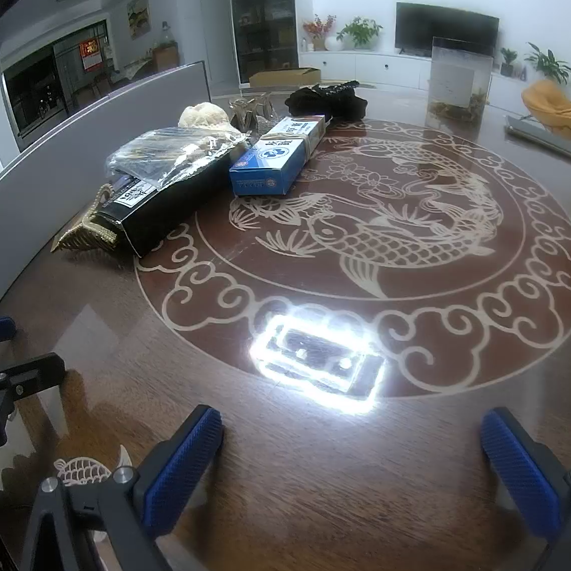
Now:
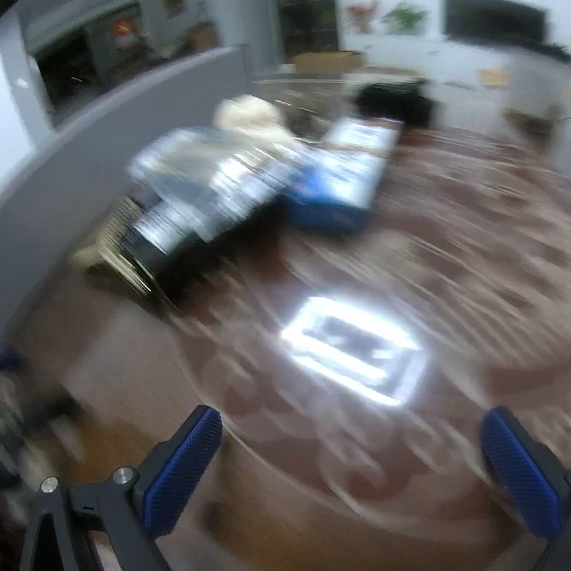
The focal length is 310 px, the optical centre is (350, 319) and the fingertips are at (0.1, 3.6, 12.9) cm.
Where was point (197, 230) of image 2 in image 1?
[161, 194]
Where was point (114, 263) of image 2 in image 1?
[90, 227]
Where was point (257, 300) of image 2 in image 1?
[207, 245]
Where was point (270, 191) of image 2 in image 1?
[218, 165]
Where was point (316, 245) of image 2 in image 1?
[254, 207]
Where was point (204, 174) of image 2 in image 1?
[165, 155]
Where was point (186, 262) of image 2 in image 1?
[151, 222]
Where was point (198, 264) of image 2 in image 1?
[161, 226]
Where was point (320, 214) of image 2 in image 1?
[255, 183]
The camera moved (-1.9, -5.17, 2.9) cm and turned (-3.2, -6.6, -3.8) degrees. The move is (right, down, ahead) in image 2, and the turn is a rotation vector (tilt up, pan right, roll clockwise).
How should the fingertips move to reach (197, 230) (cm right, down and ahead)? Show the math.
Same point in image 1: (161, 194)
Lens distortion: too large to triangulate
Depth ≈ 14.2 cm
Right of the camera ≈ -7.9 cm
Down from the camera ≈ -4.6 cm
Offset = (right, down, depth) − fingertips = (-7.9, -4.6, 14.2) − (0.1, 3.6, 12.9) = (-8.0, -8.2, 1.3) cm
Is that point where the fingertips would close? no
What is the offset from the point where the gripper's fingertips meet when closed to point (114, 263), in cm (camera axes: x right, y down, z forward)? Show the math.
Same point in image 1: (90, 227)
Lens distortion: too large to triangulate
Depth ≈ 14.7 cm
Right of the camera ≈ -14.5 cm
Down from the camera ≈ -3.4 cm
Offset = (right, down, depth) − fingertips = (-14.5, -3.4, 14.7) − (0.1, 3.6, 12.9) = (-14.6, -7.0, 1.8) cm
Is that point where the fingertips would close? no
